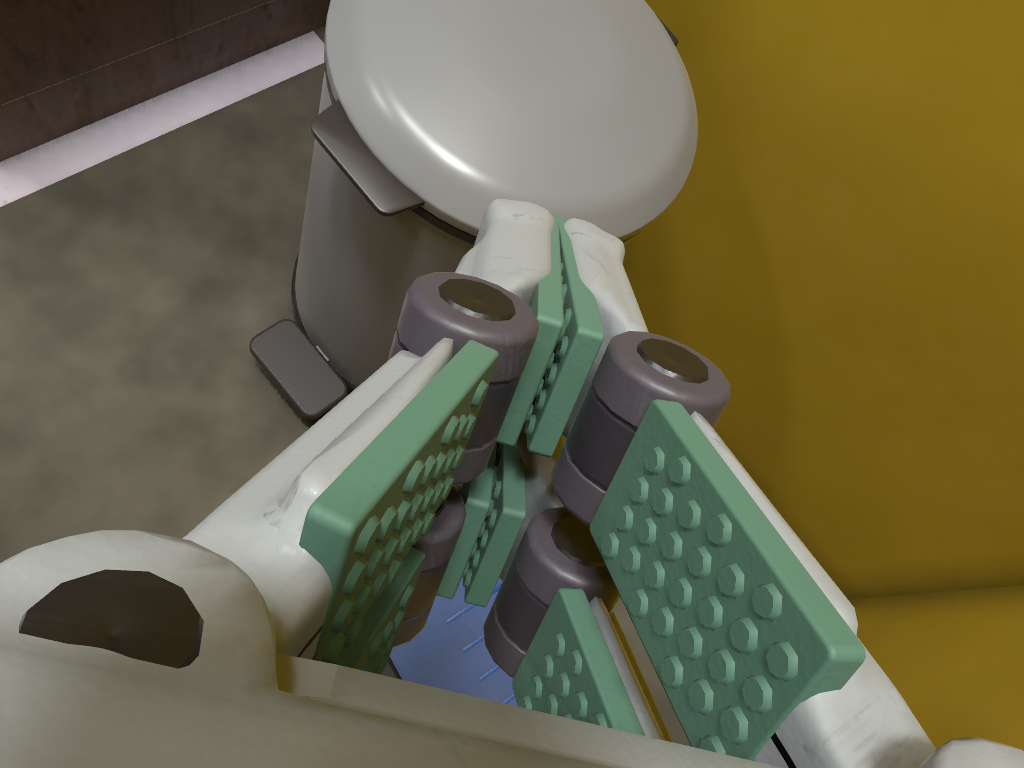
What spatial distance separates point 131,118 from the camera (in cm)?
75.6

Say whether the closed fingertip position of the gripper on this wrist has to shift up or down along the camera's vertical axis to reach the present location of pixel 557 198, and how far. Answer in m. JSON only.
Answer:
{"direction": "up", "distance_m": 0.105}

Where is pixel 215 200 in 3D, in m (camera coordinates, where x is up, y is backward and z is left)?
(0.187, -0.758, 0.302)

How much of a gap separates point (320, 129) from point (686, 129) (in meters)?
0.232

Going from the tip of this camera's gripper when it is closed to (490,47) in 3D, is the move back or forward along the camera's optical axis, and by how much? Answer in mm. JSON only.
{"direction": "forward", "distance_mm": 300}

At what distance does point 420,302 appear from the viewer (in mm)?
81

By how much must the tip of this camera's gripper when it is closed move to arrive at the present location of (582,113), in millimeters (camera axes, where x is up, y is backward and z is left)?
(158, -309, -42)

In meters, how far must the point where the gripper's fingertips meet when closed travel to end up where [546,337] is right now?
0.038

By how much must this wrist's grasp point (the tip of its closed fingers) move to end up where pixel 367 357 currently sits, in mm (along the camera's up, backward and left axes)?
(22, -517, 125)

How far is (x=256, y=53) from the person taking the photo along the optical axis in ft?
2.704

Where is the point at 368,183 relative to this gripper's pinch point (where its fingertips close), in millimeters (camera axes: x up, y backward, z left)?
(110, -283, 79)

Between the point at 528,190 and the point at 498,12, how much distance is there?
0.368 feet

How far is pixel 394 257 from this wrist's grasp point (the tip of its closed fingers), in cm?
37.9

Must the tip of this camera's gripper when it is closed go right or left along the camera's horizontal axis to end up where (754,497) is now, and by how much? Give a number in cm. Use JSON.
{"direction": "right", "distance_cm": 2.3}

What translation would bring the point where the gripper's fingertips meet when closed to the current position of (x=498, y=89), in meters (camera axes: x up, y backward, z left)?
(0.166, -0.294, 0.008)

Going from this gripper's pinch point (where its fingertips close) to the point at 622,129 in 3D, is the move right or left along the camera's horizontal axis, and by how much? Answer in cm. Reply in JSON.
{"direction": "right", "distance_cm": 6.7}

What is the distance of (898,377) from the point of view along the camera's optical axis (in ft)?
2.031

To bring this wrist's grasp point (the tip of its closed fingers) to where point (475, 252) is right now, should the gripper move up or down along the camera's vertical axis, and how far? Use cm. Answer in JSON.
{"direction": "up", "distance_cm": 1.8}

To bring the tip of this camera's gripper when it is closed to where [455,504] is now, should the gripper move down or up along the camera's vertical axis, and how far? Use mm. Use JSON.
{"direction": "down", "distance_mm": 18}

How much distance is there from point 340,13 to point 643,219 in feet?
0.709
